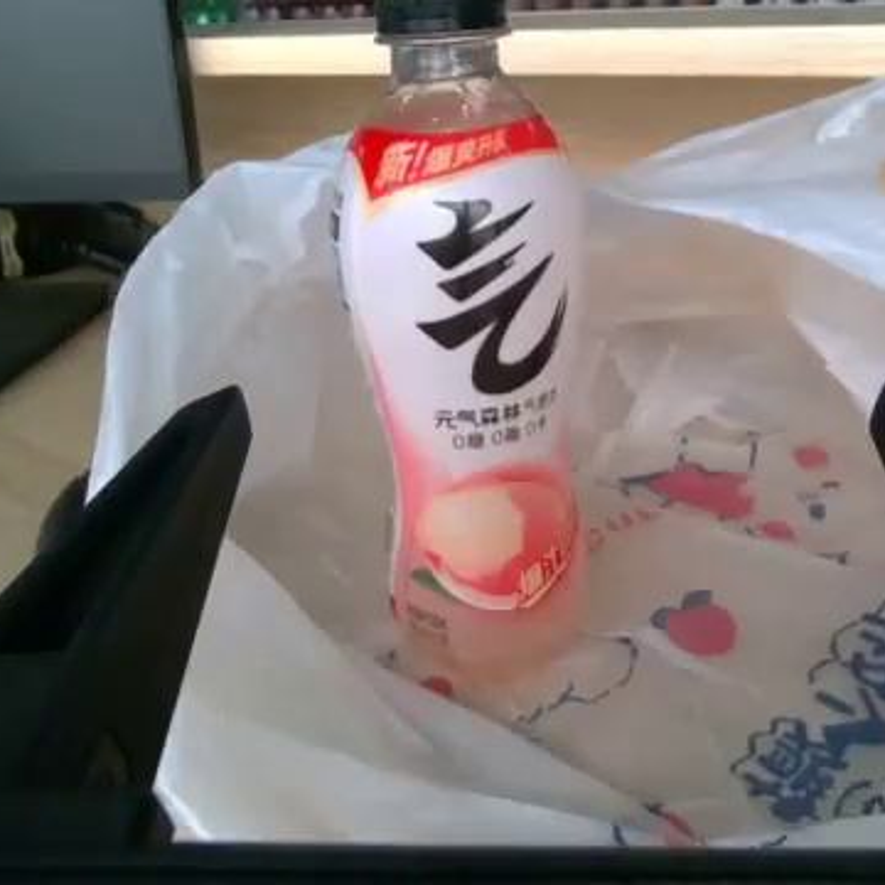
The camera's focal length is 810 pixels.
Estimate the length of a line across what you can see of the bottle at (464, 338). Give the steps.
Real span ≈ 5.4 cm
Edge pixels: (357, 341), (576, 335)
Span in the image = √((576 - 357)² + (341 - 335)²) = 219 px
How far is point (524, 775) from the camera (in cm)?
21.7
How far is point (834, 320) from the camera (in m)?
0.28
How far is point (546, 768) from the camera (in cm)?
22.0
